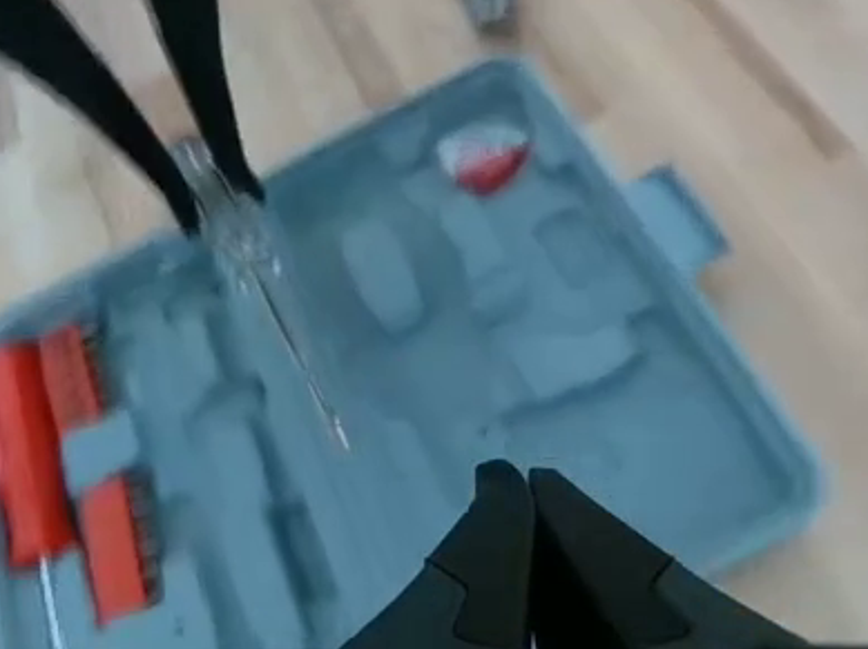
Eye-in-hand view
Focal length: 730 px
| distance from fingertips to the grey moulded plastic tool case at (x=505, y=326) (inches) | 5.8 |
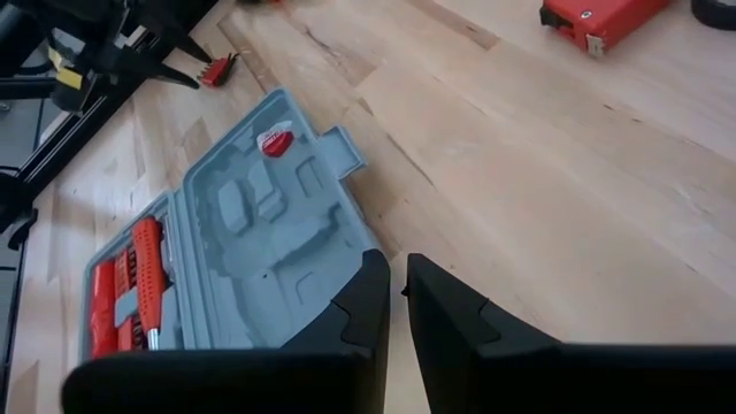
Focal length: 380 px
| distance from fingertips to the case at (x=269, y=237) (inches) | 6.4 |
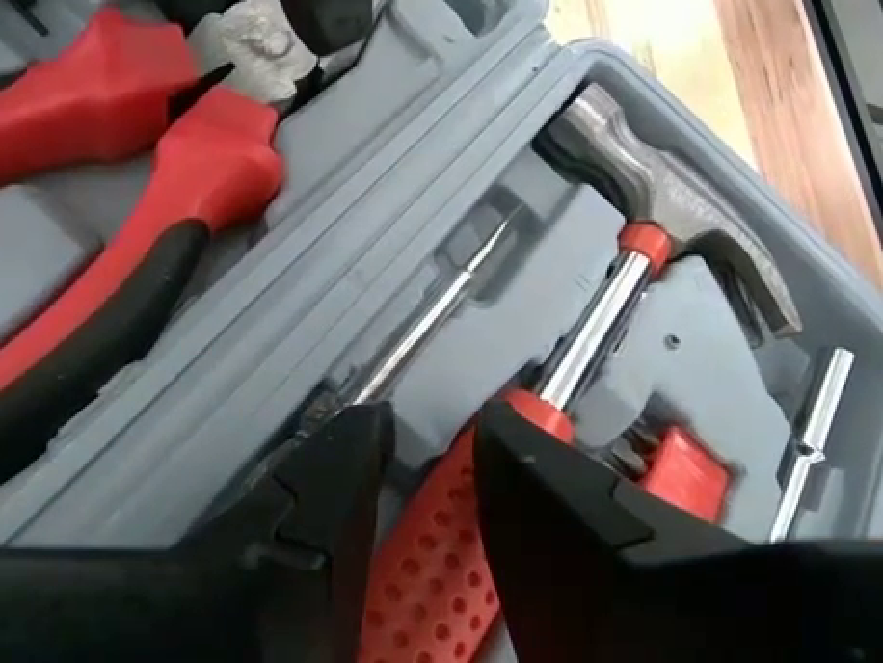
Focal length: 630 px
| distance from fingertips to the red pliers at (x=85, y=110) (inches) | 3.0 |
